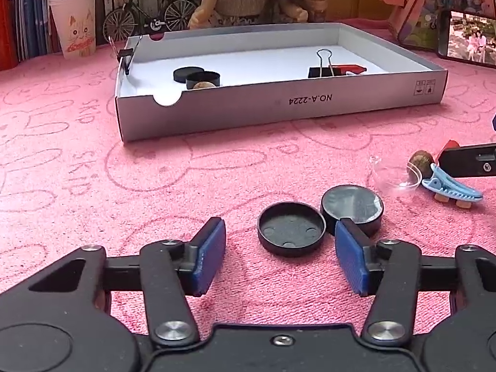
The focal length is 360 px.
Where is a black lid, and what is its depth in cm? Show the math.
Pixel: (356, 203)
Edge pixels: (321, 208), (383, 211)
Apparent span = sqrt((383 - 321)^2 + (211 - 208)^2) = 62 px
Real span ≈ 3.2 cm
Distance from the camera = focal length * real span / apparent span = 360 * 3.2 / 62 = 18.6 cm
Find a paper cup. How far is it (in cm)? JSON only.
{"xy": [72, 14], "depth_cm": 43.2}
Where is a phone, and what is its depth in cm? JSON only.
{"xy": [472, 38], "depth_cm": 48.8}
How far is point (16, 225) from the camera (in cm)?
16.2
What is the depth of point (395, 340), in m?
0.06
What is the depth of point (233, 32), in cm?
46.3
